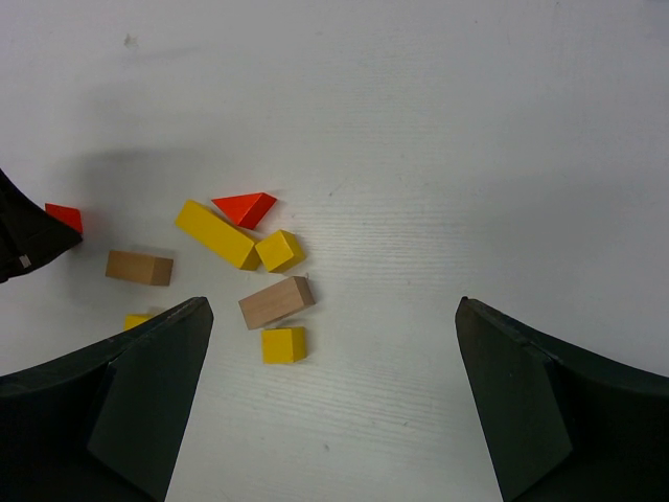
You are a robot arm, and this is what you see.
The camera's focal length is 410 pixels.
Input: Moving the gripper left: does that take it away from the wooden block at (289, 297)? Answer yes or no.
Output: No.
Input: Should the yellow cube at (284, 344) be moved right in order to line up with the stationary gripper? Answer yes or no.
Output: Yes.
